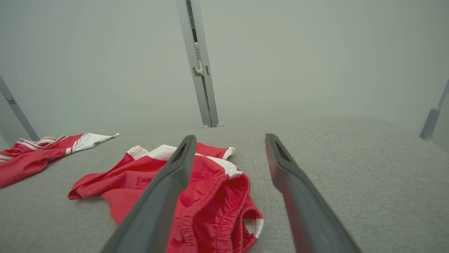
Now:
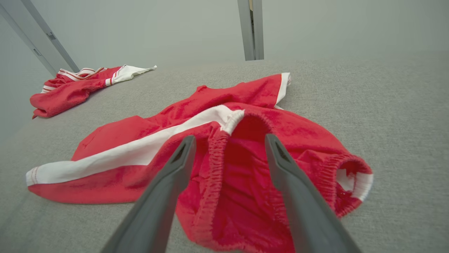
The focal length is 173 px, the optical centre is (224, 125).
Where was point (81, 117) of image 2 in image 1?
[37, 188]
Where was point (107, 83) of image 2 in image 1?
[67, 151]
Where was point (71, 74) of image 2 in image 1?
[30, 143]
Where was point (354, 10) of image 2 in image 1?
[279, 88]
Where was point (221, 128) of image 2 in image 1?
hidden
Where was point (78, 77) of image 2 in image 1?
[37, 146]
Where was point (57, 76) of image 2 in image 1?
[15, 145]
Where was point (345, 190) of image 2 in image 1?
[250, 233]
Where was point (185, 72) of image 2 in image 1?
[144, 141]
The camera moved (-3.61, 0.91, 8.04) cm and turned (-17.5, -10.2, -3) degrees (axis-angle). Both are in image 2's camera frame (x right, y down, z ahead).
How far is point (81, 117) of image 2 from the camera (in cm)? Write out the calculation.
Same point in image 1: (37, 188)
Lens distortion: too large to triangulate
Depth ≈ 33.9 cm
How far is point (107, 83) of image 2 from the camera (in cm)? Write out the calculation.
Same point in image 1: (67, 151)
Lens distortion: too large to triangulate
Depth ≈ 43.1 cm
